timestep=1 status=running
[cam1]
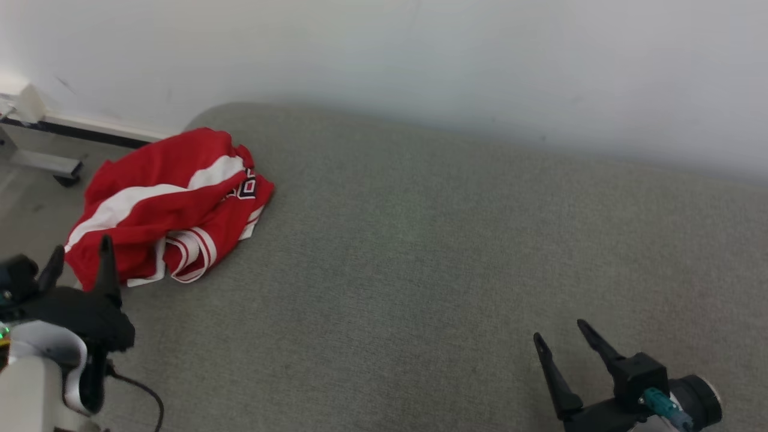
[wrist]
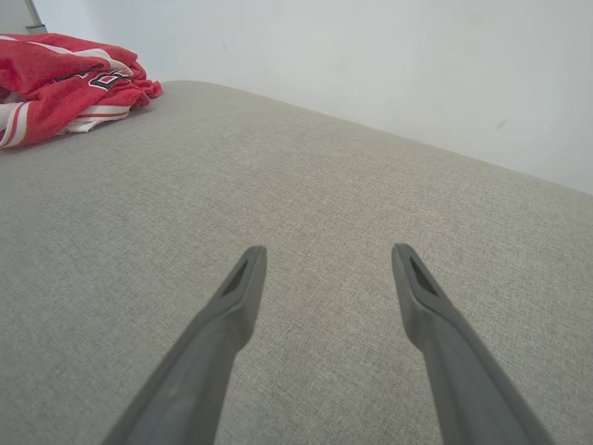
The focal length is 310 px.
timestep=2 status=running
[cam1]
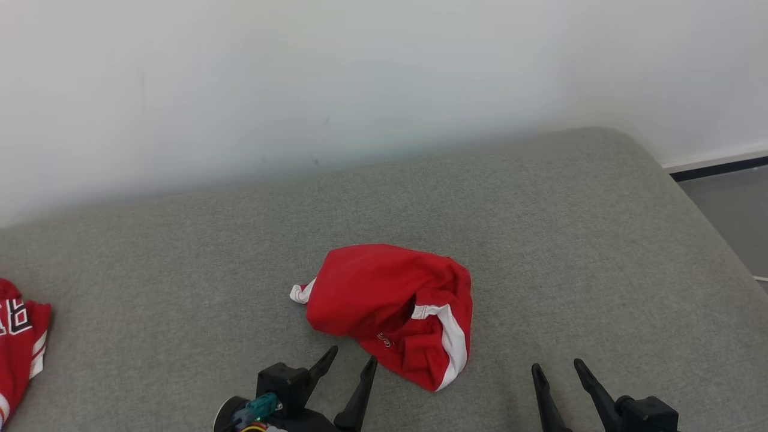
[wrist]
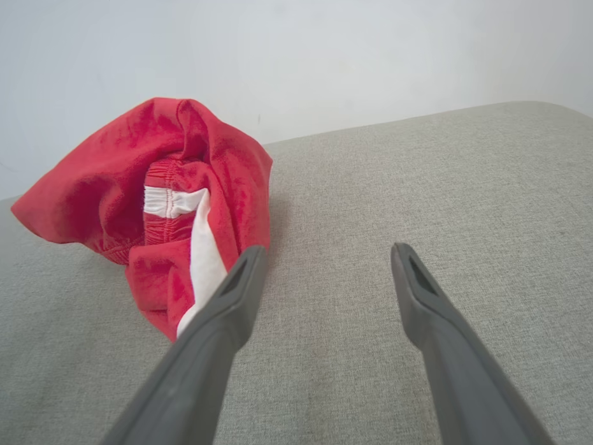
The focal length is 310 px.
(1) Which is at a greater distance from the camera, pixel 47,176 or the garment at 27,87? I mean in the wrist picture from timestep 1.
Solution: The garment at 27,87.
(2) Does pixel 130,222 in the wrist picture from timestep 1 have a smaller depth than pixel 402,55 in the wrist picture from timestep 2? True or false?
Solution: True.
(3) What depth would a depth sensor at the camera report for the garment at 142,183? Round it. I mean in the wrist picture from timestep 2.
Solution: 22 cm.
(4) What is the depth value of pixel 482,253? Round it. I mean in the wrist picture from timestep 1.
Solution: 21 cm.
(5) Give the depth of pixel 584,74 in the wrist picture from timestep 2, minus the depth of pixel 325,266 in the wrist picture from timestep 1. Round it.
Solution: 31 cm.
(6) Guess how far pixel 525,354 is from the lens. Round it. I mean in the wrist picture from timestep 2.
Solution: 15 cm.
